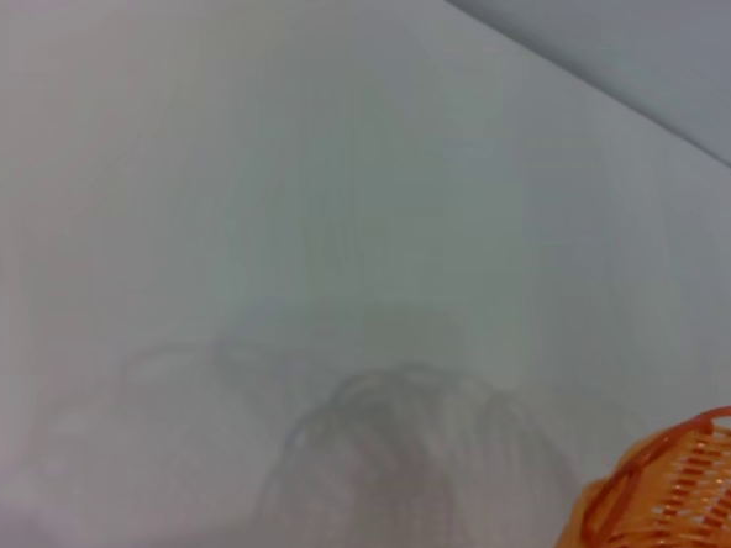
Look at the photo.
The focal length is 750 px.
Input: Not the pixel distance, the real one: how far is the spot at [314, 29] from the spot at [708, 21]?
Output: Roughly 256 millimetres.
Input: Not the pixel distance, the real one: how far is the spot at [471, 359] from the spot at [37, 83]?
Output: Roughly 205 millimetres.
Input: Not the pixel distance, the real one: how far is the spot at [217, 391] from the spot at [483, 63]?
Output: Roughly 252 millimetres.
